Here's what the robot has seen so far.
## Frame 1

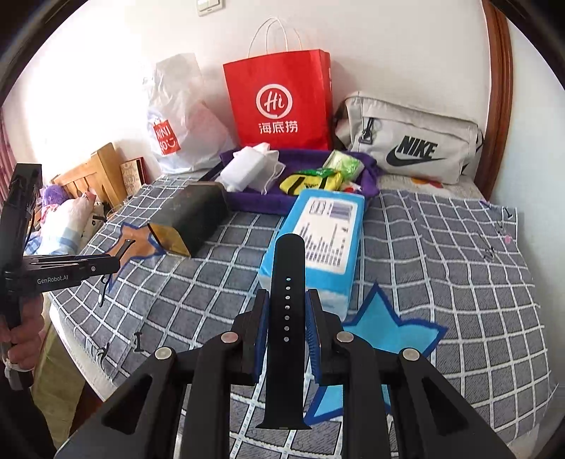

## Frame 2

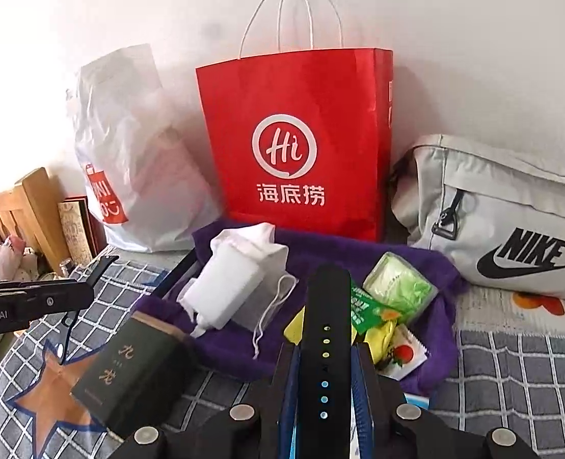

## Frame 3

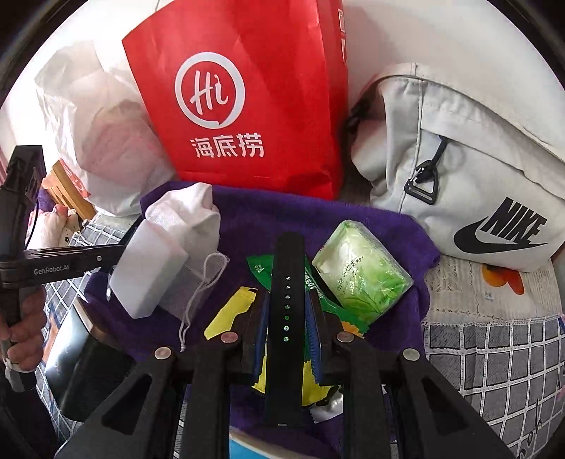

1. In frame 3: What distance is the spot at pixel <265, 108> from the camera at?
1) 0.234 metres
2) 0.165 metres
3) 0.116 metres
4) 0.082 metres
2
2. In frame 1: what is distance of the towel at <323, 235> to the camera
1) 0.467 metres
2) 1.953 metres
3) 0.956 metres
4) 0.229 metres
4
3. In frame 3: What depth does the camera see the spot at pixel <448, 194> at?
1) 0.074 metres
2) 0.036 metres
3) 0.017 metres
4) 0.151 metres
4
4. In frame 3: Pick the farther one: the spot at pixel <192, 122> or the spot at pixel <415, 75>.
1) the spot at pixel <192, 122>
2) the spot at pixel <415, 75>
1
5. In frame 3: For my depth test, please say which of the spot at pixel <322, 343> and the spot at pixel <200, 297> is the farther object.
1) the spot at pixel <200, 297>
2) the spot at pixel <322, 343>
1
